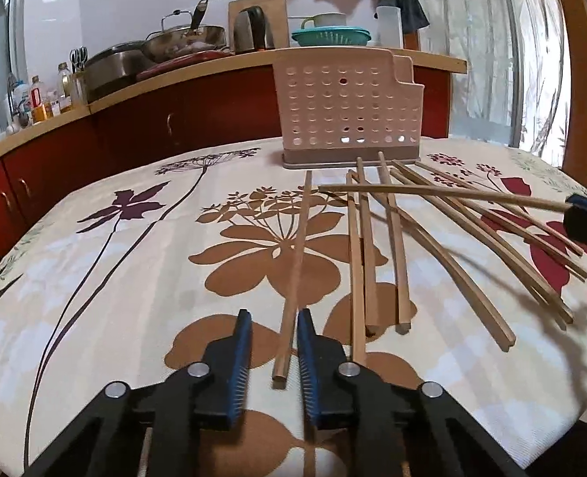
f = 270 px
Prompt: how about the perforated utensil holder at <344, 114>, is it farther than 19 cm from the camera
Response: Yep

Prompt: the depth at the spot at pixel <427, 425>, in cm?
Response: 5.3 cm

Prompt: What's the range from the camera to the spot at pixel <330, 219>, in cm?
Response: 21.8 cm

